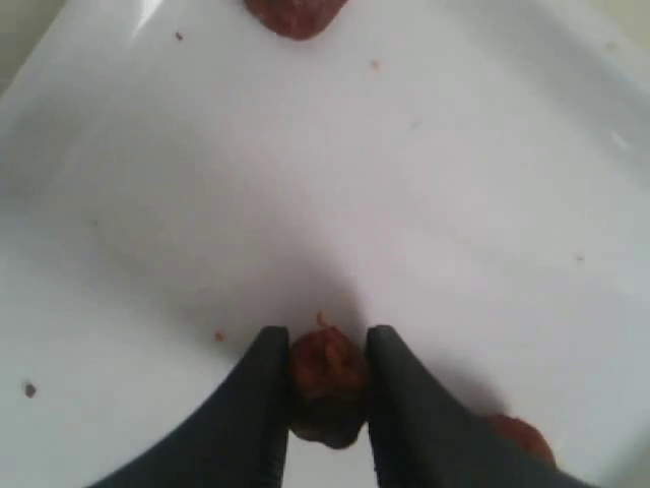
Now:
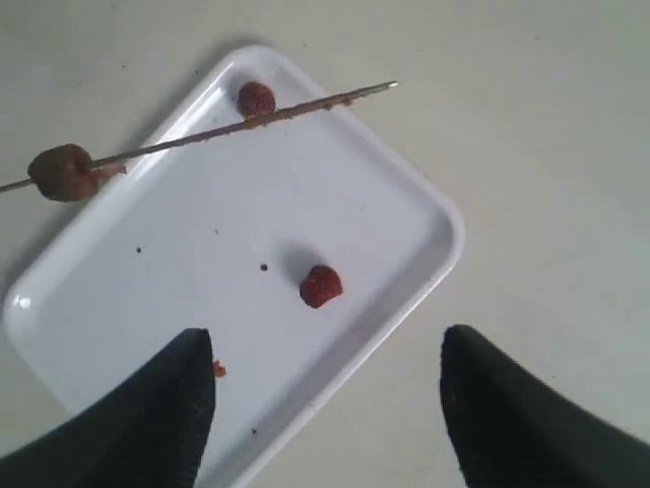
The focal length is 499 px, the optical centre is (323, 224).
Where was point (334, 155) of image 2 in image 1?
[502, 119]
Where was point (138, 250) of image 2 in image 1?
[26, 388]
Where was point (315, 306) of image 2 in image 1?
out of view
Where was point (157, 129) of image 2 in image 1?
[22, 80]
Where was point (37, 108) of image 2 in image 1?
out of view
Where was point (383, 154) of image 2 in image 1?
[646, 110]
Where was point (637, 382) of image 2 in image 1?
out of view
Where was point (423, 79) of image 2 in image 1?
out of view
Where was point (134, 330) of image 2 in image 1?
out of view
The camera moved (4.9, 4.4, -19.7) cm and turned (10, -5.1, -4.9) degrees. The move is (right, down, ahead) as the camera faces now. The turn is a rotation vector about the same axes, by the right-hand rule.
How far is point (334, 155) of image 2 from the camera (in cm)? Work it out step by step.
Same point in image 1: (502, 119)
Lens distortion: small
Without the rotation = (502, 119) rotated by (-10, 5.1, 4.9) degrees = (555, 223)
Shift in x = 555 − 334 = 221 px
Pixels from centre = 555 − 323 = 232 px
Depth = (focal length × move right − pixels from centre × move ahead) ÷ shift = (499 × 4.9 − 232 × (-19.7)) ÷ 221 = (2445.1 − (-4570.4)) ÷ 221 = 7015.5 ÷ 221 = 31.7 cm
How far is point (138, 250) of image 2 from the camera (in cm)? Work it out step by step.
Same point in image 1: (26, 388)
Lens distortion: small
Without the rotation = (26, 388) rotated by (-10, 5.1, 4.9) degrees = (49, 454)
Shift in y = 454 − 250 = 204 px
Pixels from centre = 454 − 224 = 230 px
Depth = (focal length × move down − pixels from centre × move ahead) ÷ shift = (499 × 4.4 − 230 × (-19.7)) ÷ 204 = (2195.6 − (-4531)) ÷ 204 = 6726.6 ÷ 204 = 33.0 cm
